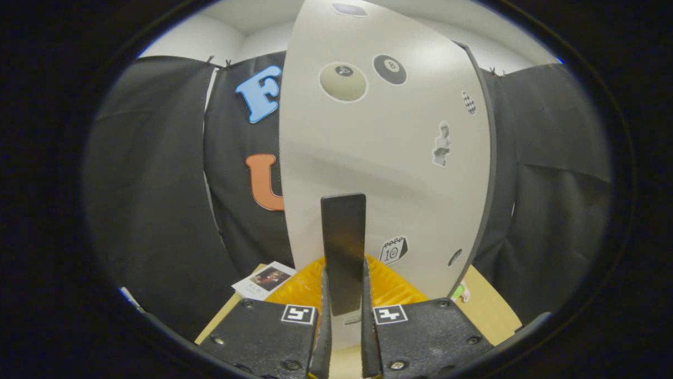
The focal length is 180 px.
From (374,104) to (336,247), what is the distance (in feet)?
0.43

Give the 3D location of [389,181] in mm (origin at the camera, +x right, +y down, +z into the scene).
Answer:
(45, -8, 149)

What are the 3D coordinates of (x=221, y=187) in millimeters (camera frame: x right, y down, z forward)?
(-449, -10, 609)

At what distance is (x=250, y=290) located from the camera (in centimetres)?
31.0

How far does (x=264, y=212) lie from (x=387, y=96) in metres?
0.60

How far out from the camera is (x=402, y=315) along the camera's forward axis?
0.194 ft

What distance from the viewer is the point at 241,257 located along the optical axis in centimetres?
66.8

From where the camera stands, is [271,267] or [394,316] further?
[271,267]

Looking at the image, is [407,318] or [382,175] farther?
[382,175]

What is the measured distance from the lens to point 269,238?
0.63 meters

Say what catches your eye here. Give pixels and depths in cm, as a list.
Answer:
- pale shoe cabinet door (382,153): 14.3 cm

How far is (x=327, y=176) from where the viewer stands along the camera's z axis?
0.429 feet

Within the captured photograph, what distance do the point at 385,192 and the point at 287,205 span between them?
80mm

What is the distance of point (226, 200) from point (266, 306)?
676mm

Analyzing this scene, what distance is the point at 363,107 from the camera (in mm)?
131

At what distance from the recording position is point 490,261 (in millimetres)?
633

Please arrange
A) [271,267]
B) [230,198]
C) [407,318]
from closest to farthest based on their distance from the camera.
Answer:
1. [407,318]
2. [271,267]
3. [230,198]

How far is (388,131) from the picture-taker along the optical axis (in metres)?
0.14
